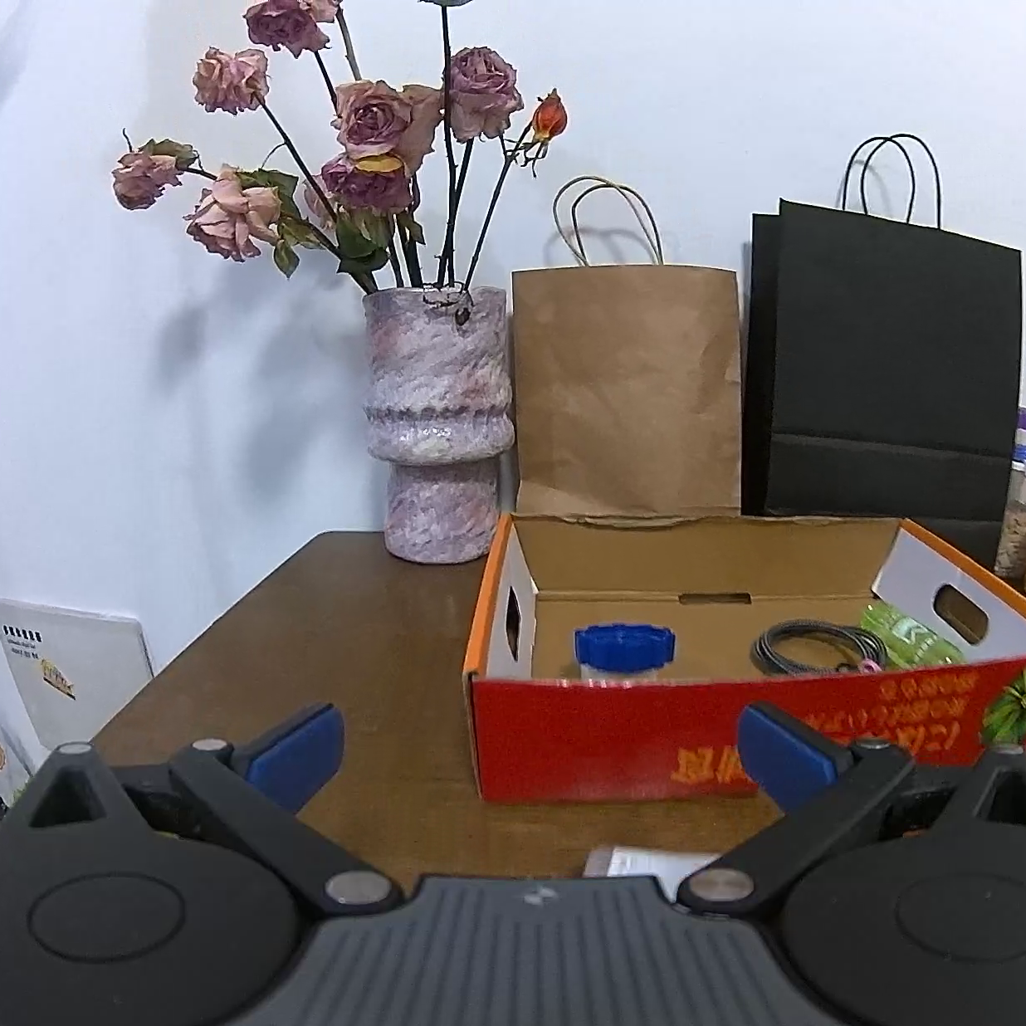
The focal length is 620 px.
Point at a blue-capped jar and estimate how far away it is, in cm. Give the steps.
Pixel: (623, 652)
Edges: (574, 649), (675, 649)
Apparent span = 675 - 574 = 101 px
Physical span: about 5.4 cm
Depth = focal length * physical span / apparent span = 620 * 5.4 / 101 = 33.1 cm
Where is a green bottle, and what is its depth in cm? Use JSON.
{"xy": [906, 642], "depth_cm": 35.3}
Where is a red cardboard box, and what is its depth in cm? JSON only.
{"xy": [615, 734], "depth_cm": 25.2}
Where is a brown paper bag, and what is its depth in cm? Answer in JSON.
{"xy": [623, 389], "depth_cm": 52.9}
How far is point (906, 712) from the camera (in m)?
0.250
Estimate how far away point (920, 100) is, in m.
0.436
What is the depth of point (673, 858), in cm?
18.8
